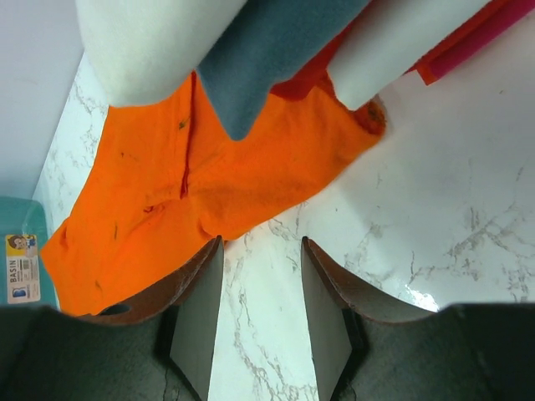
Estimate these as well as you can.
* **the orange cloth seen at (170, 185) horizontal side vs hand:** left
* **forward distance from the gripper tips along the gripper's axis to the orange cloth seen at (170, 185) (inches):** 4.7
